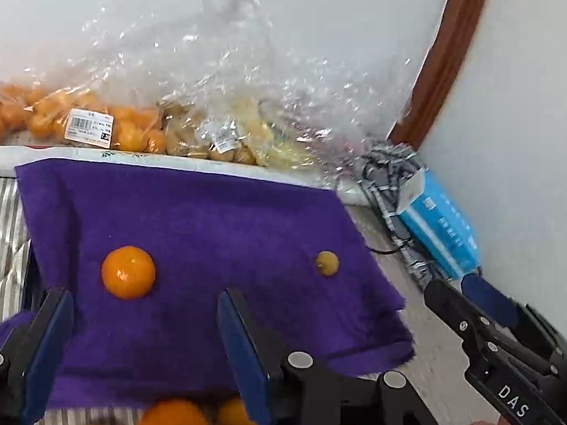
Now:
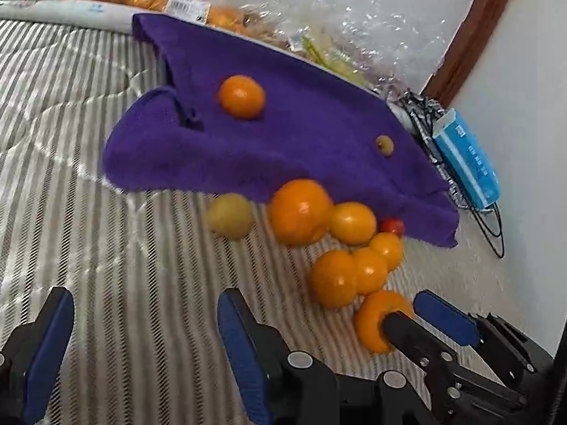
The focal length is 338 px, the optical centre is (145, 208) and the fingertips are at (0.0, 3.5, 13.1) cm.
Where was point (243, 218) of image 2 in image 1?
out of view
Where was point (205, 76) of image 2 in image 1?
[96, 235]
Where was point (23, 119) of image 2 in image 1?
out of view
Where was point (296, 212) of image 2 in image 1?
out of view
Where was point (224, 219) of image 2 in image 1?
out of view
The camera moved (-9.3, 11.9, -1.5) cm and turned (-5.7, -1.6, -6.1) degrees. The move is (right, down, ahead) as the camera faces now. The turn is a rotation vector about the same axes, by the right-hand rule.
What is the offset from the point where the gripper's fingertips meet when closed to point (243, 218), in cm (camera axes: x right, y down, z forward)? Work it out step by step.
In image 1: out of view, so can't triangulate
Depth by eye ≈ 19.1 cm
Right of the camera ≈ 5.7 cm
Down from the camera ≈ 0.6 cm
Offset = (right, down, depth) − fingertips = (5.7, 0.6, 19.1) − (0.0, 3.5, 13.1) = (5.7, -2.9, 6.0) cm
Would the fingertips close on that exact spot? no
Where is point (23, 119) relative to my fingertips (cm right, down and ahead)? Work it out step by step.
In image 1: out of view, so can't triangulate
Depth by eye ≈ 22.9 cm
Right of the camera ≈ -8.9 cm
Down from the camera ≈ -6.5 cm
Offset = (right, down, depth) − fingertips = (-8.9, -6.5, 22.9) − (0.0, 3.5, 13.1) = (-8.9, -10.0, 9.8) cm
Would the fingertips close on that exact spot? no
